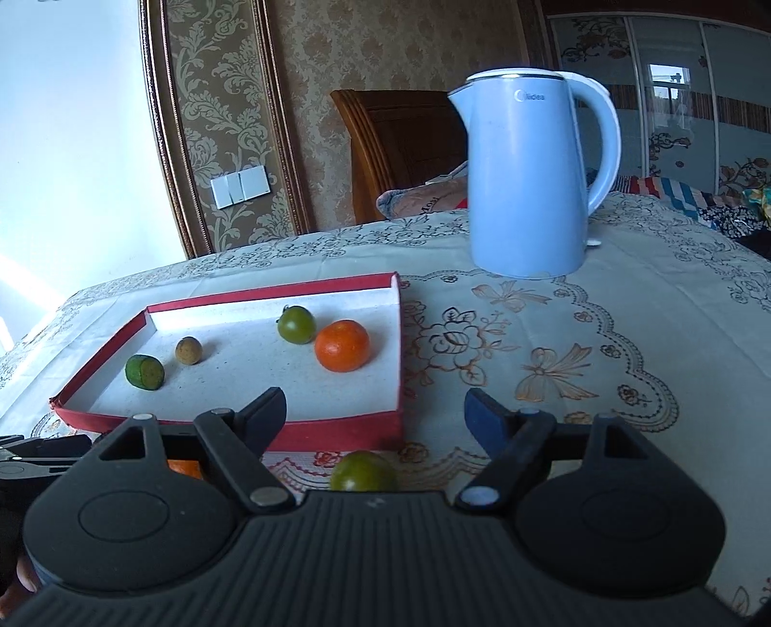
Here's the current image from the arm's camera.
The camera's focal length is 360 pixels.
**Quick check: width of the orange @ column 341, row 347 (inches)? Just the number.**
1.7

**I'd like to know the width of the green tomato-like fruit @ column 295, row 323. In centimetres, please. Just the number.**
3.4

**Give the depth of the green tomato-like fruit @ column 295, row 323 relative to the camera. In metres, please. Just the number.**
0.307

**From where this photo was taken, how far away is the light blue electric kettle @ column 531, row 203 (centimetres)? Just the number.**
34.5

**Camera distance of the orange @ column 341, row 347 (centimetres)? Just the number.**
26.5

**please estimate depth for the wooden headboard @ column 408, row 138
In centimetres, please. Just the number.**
128.1

